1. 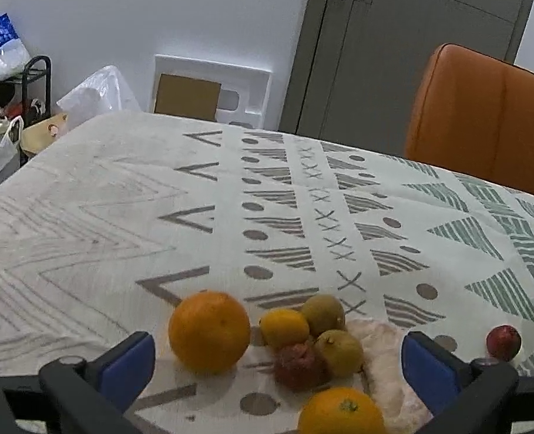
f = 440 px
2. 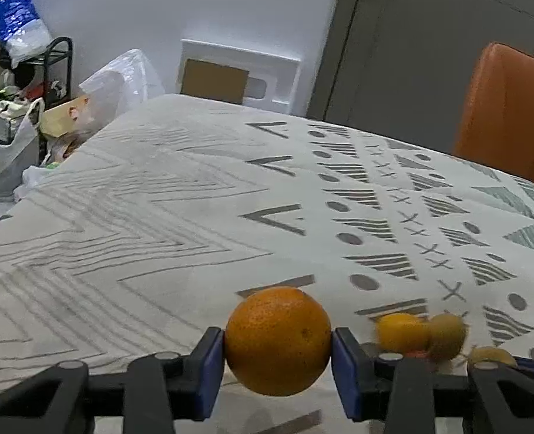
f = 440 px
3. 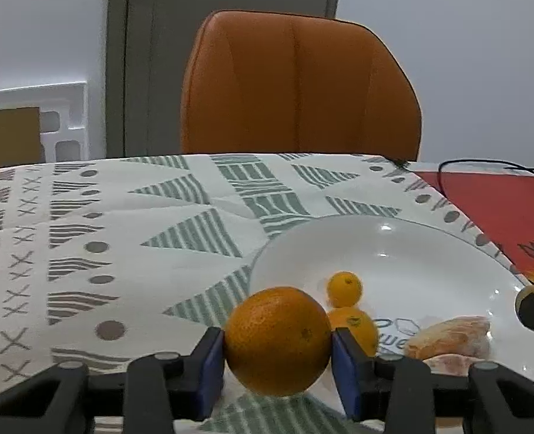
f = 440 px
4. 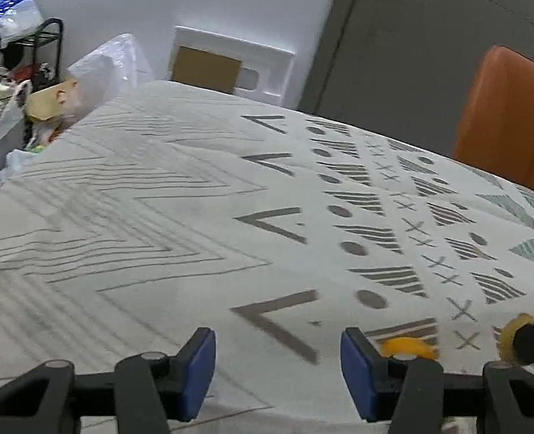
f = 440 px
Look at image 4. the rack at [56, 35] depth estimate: 146.8 centimeters
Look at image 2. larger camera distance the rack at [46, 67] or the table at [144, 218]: The rack
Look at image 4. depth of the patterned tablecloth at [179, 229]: 24.7 centimeters
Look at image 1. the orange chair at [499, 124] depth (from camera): 77.7 centimeters
